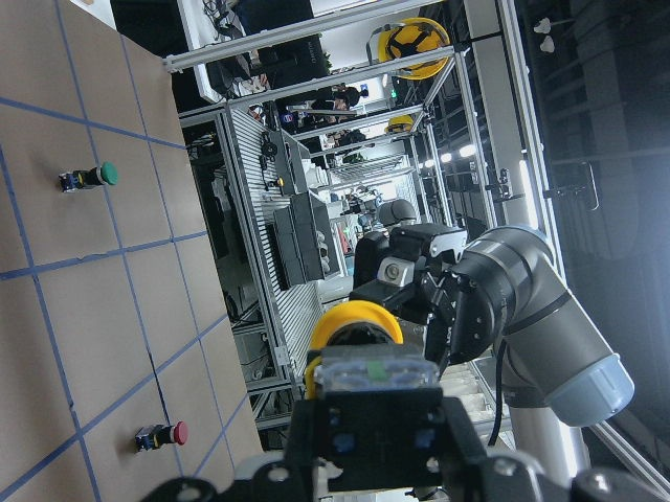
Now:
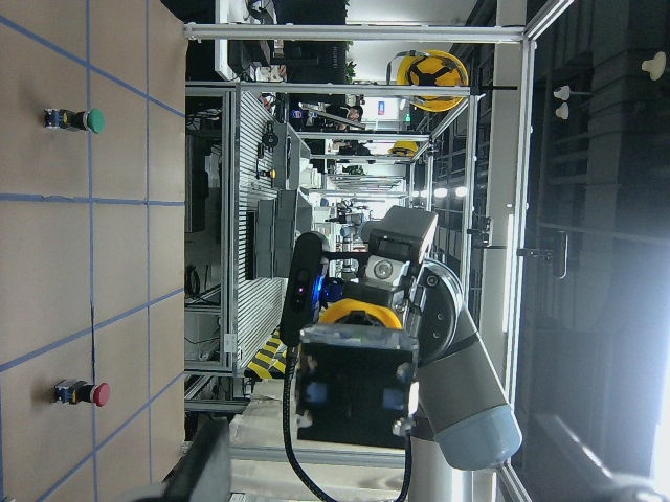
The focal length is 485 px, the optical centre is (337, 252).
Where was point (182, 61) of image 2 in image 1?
[170, 95]
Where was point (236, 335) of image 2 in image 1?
[285, 346]
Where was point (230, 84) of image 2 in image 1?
[218, 105]
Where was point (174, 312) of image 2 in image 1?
[224, 338]
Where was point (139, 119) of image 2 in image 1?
[146, 162]
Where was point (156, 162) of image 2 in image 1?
[171, 199]
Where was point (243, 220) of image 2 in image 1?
[264, 234]
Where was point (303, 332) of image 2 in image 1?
moved
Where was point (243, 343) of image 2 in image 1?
[294, 352]
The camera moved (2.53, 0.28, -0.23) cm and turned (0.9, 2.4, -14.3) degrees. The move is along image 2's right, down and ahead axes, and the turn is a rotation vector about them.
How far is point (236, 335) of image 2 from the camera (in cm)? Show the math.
Match in image 1: (285, 346)
Lens distortion: small
With the camera's turn undone = (285, 346) rotated by (-0.9, -2.4, 14.3) degrees = (242, 336)
Disparity in x = 242 - 236 = 6 px, too small to triangulate
Estimated depth ≈ 200.9 cm
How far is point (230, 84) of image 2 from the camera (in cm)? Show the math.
Match in image 1: (218, 105)
Lens distortion: small
With the camera's turn undone = (218, 105) rotated by (-0.9, -2.4, 14.3) degrees = (237, 84)
Disparity in x = 237 - 230 = 7 px, too small to triangulate
Estimated depth ≈ 193.6 cm
